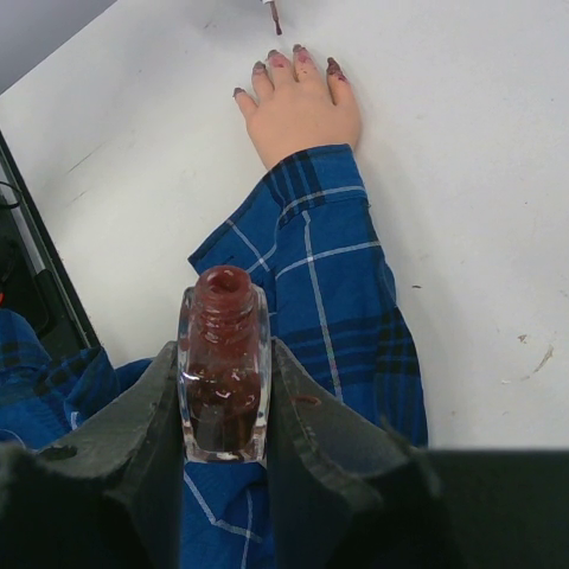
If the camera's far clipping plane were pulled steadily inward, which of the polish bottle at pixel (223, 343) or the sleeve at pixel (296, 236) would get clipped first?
the sleeve
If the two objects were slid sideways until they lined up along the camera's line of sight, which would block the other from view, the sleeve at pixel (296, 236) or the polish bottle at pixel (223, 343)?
the polish bottle
